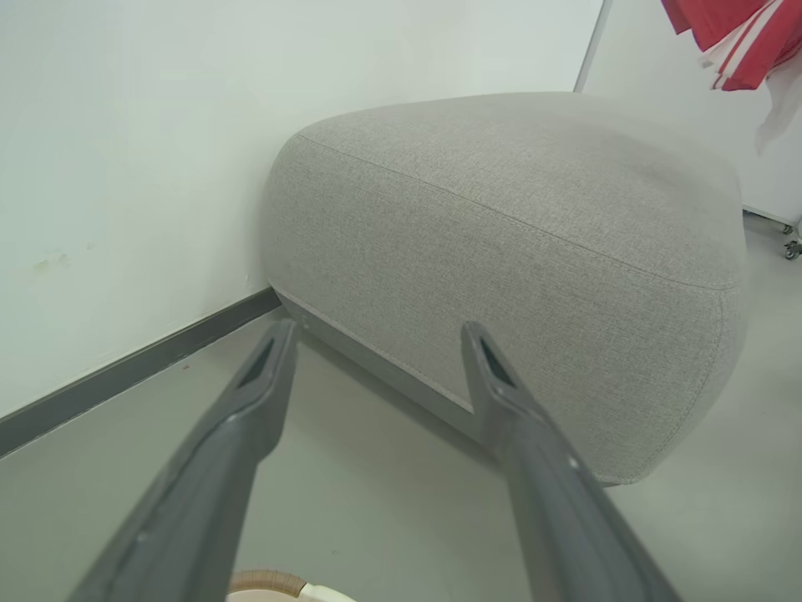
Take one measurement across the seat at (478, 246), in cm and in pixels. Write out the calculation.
Actual size ≈ 52.2 cm
Edges: (270, 172), (743, 342)
Size in pixels = √((743 − 270)² + (342 − 172)²) = 503 px
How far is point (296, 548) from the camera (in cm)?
42.2
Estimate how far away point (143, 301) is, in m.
0.514
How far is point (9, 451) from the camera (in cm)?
44.9
